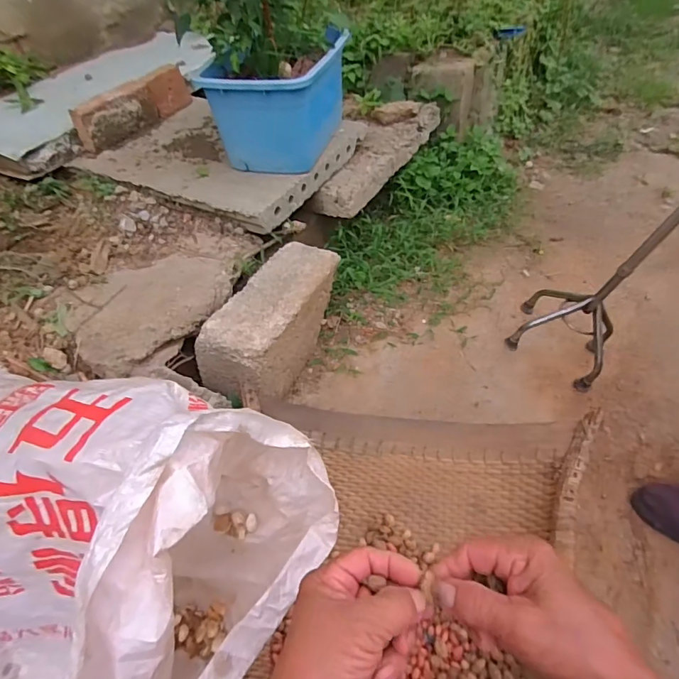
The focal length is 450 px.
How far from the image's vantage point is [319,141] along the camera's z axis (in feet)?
3.531

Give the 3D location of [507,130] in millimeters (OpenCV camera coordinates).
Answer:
(629, -783, 1694)

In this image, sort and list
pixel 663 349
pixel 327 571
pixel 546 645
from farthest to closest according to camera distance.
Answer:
pixel 663 349
pixel 327 571
pixel 546 645

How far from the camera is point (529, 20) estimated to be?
68.63 inches

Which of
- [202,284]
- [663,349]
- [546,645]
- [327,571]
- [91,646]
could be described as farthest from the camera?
[663,349]

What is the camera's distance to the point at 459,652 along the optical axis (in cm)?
54.6

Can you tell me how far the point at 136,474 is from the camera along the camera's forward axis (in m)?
0.324

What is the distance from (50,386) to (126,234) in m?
0.651

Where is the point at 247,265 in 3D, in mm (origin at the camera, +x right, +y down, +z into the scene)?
(-205, -165, 1008)

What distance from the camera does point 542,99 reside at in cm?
182.2

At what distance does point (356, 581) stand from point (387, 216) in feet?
3.911

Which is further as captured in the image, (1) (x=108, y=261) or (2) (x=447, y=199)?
(2) (x=447, y=199)

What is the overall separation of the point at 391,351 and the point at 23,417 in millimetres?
766

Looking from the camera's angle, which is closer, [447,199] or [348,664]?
[348,664]

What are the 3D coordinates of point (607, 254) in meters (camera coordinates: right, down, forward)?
(0.737, -0.233, 1.245)

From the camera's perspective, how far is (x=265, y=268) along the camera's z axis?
0.974 m

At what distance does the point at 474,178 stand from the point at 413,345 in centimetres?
69.1

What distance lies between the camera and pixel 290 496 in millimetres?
440

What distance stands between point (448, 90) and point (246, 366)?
1.175m

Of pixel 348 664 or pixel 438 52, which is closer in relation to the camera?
pixel 348 664

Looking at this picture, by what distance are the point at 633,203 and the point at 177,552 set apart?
1566 millimetres

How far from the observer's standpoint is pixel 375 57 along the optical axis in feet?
4.808

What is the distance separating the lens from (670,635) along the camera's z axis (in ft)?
2.183
